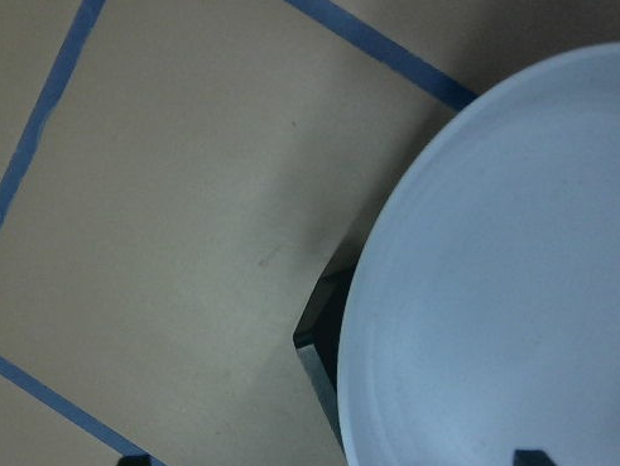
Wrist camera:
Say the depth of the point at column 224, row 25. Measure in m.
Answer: ~0.256 meters
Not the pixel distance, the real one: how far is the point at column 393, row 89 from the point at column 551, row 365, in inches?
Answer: ~5.2 inches
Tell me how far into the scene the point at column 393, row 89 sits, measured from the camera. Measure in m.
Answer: ~0.252 meters
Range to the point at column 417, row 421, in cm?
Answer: ~23.1 centimeters
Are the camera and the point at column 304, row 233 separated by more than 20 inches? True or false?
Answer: false
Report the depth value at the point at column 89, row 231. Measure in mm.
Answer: ~281 millimeters
